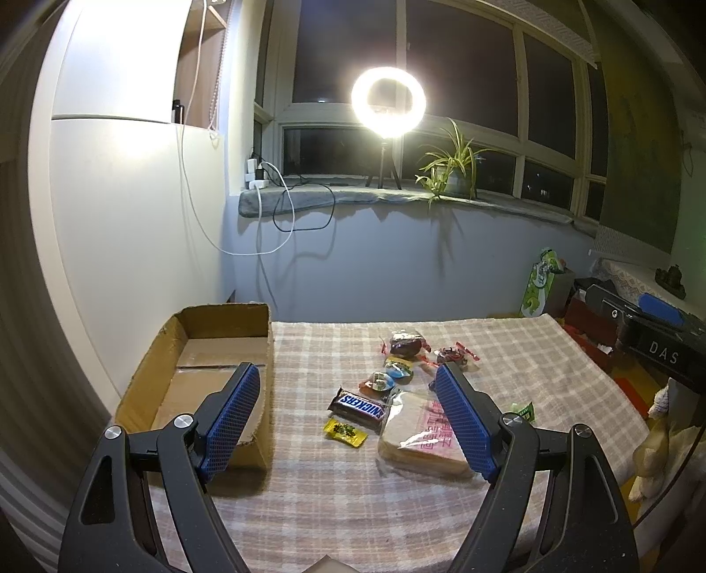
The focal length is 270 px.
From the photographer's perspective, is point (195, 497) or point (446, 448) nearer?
point (195, 497)

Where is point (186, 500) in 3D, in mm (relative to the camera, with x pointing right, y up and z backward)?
(-39, -50, -42)

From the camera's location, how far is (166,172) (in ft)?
1.320

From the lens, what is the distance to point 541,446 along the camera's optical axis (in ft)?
0.194

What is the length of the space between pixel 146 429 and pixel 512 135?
215.3cm

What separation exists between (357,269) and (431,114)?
3.829 feet

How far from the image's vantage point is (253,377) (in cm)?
10.5

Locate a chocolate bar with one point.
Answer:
(360, 408)

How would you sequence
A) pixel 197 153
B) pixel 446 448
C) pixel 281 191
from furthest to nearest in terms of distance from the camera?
pixel 281 191, pixel 197 153, pixel 446 448

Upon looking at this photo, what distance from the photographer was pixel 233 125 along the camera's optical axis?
2.259 ft

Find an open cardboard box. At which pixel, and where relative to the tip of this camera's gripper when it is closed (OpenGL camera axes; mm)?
(208, 353), offset (-222, -61, -253)

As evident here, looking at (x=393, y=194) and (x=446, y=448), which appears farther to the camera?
(x=393, y=194)

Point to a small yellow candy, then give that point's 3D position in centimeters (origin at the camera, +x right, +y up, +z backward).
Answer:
[345, 433], at (-0.2, -15.7, -27.6)

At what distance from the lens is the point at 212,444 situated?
6.5 centimetres

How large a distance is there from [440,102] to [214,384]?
1.747 metres

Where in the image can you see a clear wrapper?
(405,345)

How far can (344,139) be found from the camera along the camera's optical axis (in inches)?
54.33

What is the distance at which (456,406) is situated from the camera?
0.092m

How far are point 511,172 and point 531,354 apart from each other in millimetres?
1637

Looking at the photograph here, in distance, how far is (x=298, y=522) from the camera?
0.585 ft

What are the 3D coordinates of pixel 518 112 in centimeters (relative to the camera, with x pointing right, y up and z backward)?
(116.9, 124.3, -127.3)

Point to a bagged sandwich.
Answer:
(419, 437)
